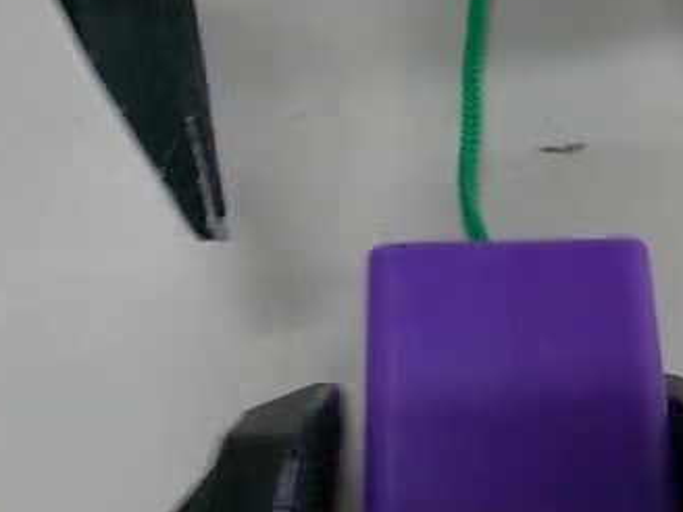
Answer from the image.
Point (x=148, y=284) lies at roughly 11 centimetres from the camera.
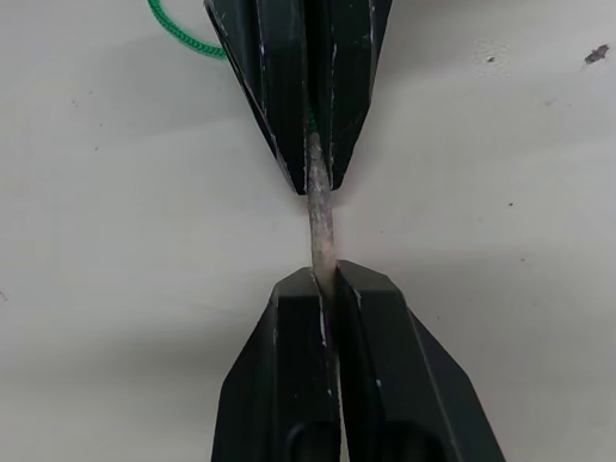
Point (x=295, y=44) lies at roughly 8 centimetres from the camera.
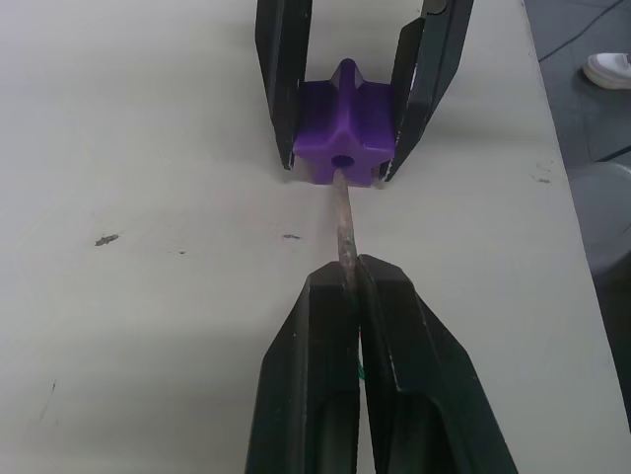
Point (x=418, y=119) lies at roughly 12 centimetres from the camera.
